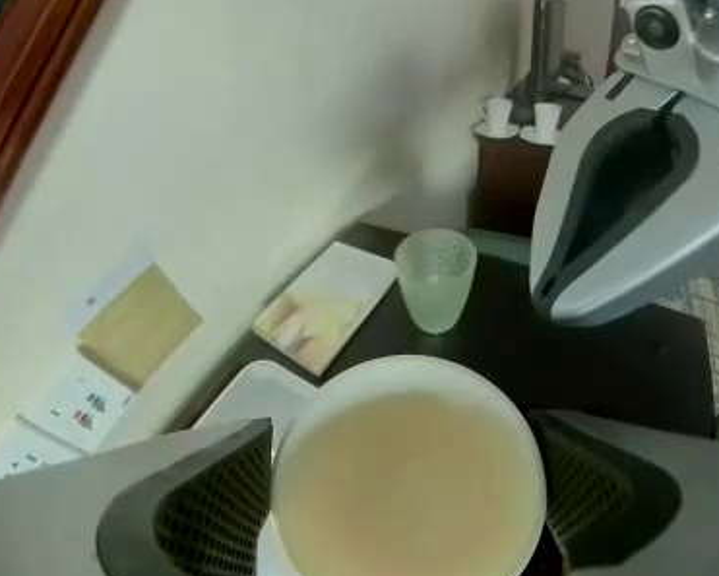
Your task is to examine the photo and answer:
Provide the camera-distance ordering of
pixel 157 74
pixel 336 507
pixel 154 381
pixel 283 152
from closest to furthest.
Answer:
pixel 336 507 < pixel 157 74 < pixel 154 381 < pixel 283 152

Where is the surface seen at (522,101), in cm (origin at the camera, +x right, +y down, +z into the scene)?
(62.5, -73.8, 91.2)

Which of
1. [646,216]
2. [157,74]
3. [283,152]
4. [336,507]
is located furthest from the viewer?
[283,152]

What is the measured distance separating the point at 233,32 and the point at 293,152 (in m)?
0.160

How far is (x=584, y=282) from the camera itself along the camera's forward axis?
84 mm

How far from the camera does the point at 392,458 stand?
0.102 metres

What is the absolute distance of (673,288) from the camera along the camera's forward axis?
6.3 centimetres

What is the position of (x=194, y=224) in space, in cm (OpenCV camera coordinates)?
(-17.6, -6.6, 29.2)

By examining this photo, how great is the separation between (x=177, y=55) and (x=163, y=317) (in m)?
0.260

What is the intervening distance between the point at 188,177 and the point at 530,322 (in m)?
0.402

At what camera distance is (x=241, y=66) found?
26.0 centimetres

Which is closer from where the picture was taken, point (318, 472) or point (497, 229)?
point (318, 472)

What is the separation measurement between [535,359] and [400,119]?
49.3 cm

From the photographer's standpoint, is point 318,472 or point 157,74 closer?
point 318,472

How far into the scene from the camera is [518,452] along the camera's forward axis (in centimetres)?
7.8

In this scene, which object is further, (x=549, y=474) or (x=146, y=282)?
(x=146, y=282)

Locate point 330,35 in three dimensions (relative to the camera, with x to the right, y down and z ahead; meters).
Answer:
(-0.050, -0.343, 0.324)

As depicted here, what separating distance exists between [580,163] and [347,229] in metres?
0.413

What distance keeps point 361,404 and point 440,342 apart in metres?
0.226

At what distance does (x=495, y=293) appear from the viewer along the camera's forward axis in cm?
34.0

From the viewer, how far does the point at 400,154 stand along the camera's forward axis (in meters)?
0.561

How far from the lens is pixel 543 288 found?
0.099 metres

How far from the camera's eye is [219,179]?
0.297 meters
